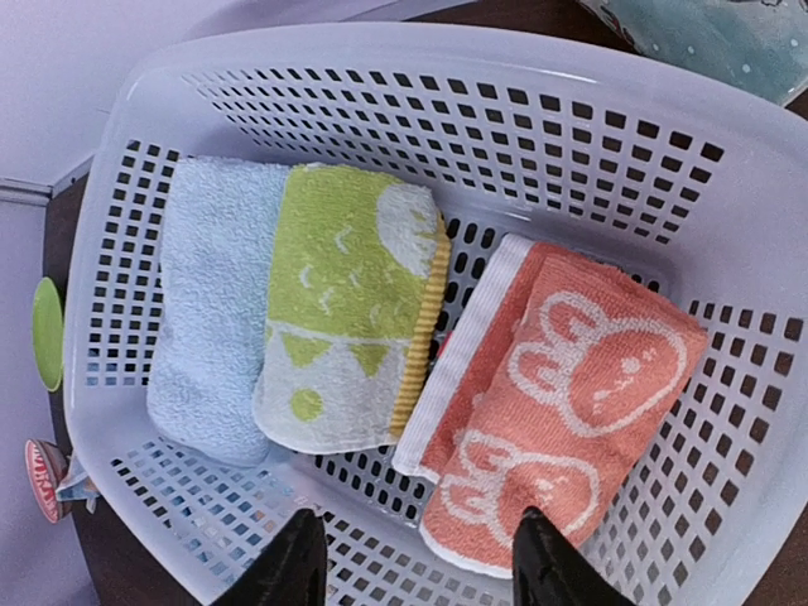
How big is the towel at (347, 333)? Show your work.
Actual size ≈ 12.7 cm
Edges: (327, 452), (375, 173)
Size in the image = √((375 - 327)² + (452 - 173)²) = 283 px
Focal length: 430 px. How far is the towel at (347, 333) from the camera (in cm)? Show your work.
Distance = focal length × actual size / size in the image = 430 × 12.7 / 283 = 19.3 cm
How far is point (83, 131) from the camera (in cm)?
36.6
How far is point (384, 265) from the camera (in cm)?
18.9
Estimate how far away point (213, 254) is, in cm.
21.2
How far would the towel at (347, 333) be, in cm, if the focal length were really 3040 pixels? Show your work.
Distance = focal length × actual size / size in the image = 3040 × 12.7 / 283 = 136.4 cm
